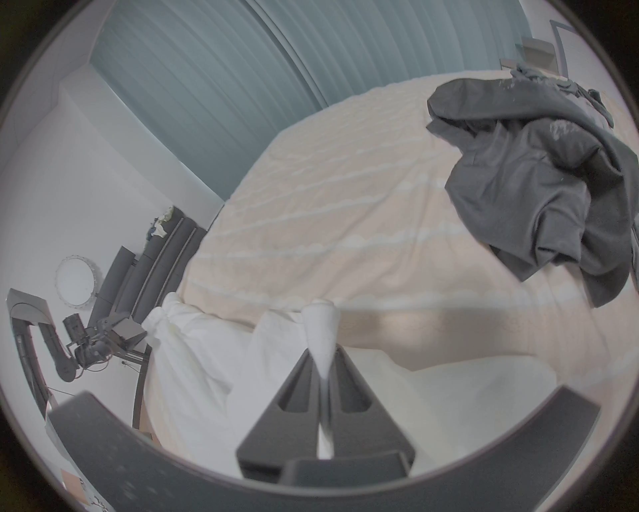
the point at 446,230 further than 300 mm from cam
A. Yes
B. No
B
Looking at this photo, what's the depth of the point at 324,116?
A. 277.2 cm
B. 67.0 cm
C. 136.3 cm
B
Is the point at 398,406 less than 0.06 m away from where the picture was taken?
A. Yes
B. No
B
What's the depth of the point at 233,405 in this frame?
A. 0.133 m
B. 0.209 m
A
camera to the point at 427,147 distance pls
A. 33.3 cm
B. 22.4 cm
B
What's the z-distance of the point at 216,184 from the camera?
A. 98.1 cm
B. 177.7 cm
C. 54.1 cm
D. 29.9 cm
B
